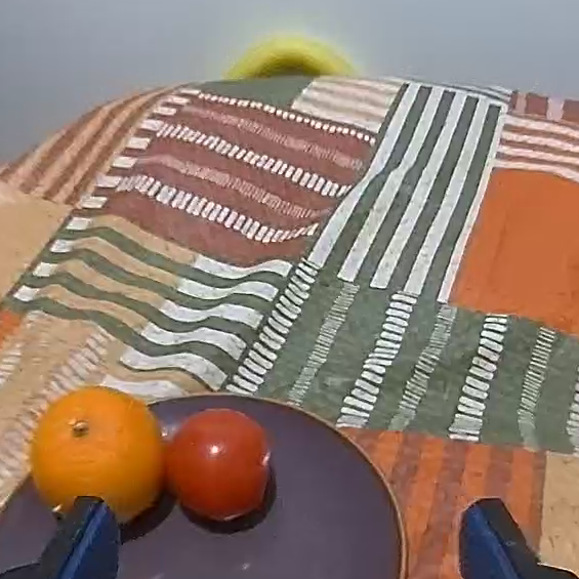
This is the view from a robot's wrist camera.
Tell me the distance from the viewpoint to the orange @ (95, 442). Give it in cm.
It's 26.9 cm away.
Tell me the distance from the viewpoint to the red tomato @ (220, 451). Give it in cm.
It's 27.5 cm away.
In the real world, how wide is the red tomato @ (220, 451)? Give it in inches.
1.8 in, roughly.
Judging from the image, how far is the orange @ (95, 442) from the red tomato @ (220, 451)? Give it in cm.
Around 5.6 cm.
